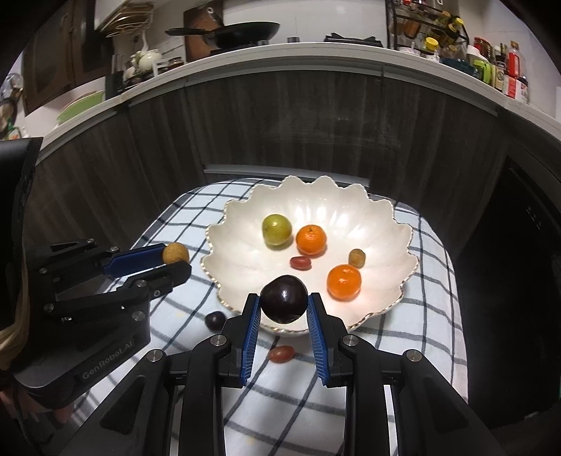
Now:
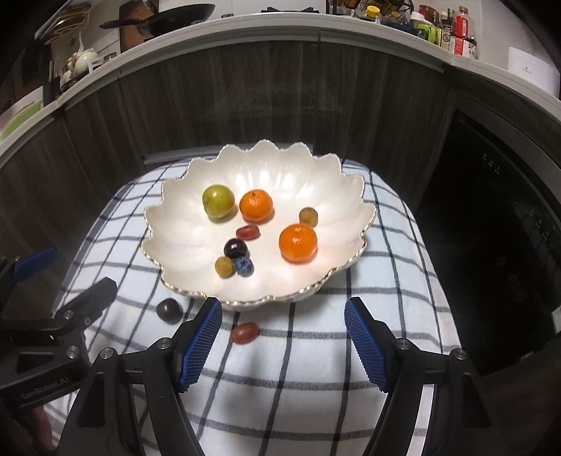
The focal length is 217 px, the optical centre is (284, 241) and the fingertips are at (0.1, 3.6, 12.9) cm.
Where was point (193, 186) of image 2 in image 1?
[255, 211]
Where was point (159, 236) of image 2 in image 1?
[218, 253]
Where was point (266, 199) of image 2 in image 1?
[321, 235]
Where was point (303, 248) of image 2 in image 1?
[348, 288]
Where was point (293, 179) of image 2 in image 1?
[348, 218]
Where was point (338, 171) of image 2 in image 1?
[390, 217]
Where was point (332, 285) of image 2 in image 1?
[367, 325]
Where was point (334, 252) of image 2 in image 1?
[374, 296]
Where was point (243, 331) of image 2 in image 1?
[281, 352]
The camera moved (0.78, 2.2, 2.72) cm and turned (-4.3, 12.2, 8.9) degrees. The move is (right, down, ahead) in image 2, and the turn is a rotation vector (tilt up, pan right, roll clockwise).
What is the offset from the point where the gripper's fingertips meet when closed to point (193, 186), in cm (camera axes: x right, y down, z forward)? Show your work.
Same point in image 1: (255, 211)
Lens distortion: too large to triangulate
Estimated depth ≈ 31.3 cm
Right of the camera ≈ -14.3 cm
Down from the camera ≈ -8.7 cm
Offset = (right, down, depth) - fingertips = (-14.3, -8.7, 31.3) - (0.1, 3.6, 12.9) = (-14.4, -12.3, 18.4) cm
Between the fingers? no
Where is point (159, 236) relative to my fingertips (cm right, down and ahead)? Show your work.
Same point in image 1: (218, 253)
Lens distortion: too large to triangulate
Estimated depth ≈ 23.7 cm
Right of the camera ≈ -15.5 cm
Down from the camera ≈ -0.6 cm
Offset = (right, down, depth) - fingertips = (-15.5, -0.6, 23.7) - (0.1, 3.6, 12.9) = (-15.6, -4.2, 10.8) cm
Between the fingers? no
